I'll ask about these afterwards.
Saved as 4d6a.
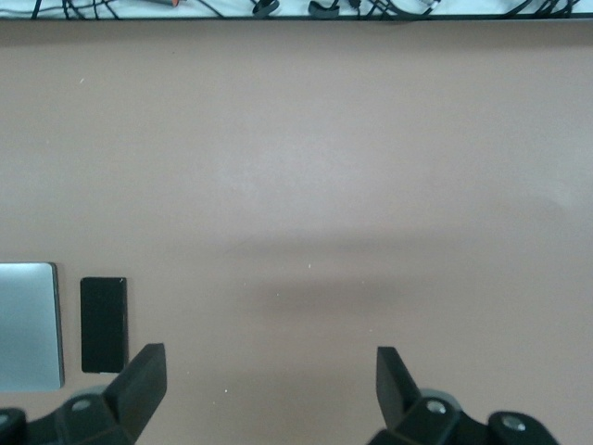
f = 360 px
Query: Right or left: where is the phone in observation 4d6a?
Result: left
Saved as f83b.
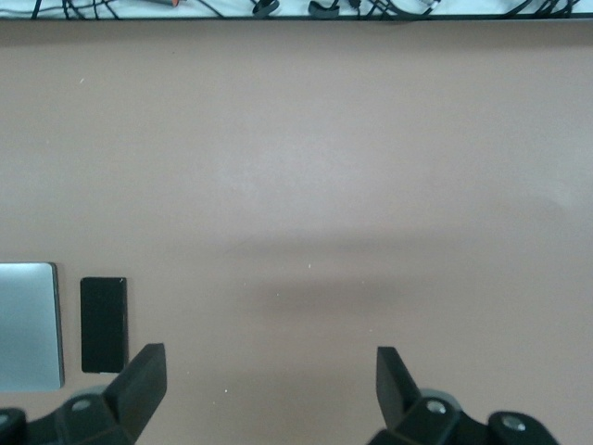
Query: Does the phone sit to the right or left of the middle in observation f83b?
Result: left
